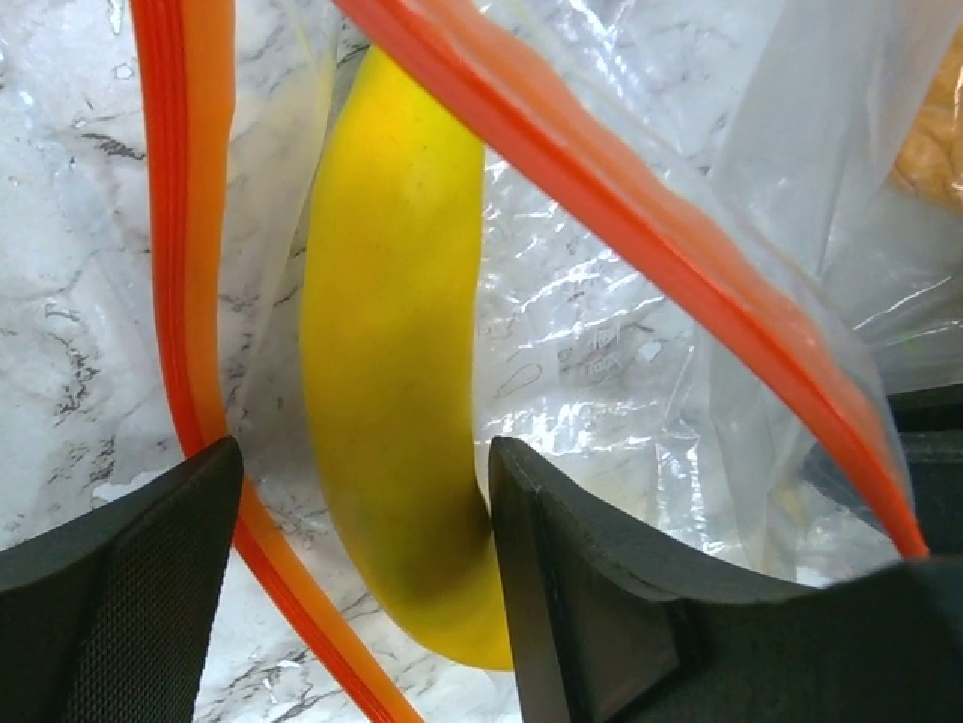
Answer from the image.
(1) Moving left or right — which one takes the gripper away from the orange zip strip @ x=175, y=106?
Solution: right
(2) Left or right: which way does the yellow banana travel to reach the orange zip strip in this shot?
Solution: left
